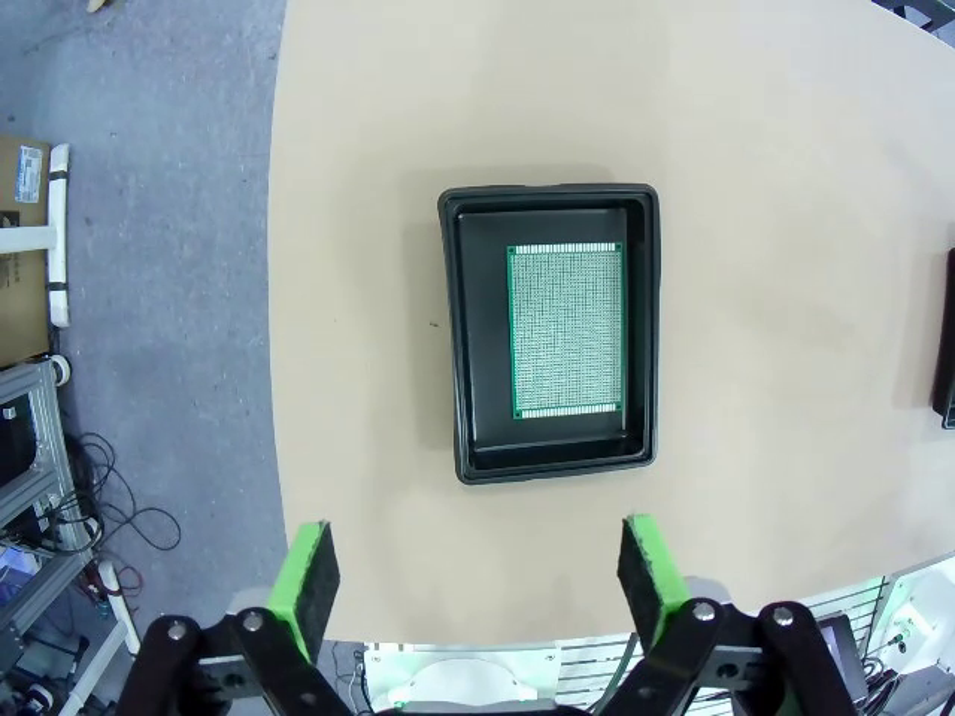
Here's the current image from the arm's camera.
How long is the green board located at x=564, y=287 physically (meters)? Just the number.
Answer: 0.119
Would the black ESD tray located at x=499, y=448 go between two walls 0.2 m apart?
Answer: yes
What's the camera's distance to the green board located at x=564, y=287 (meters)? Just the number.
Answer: 0.353
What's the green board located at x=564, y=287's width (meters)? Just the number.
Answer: 0.078
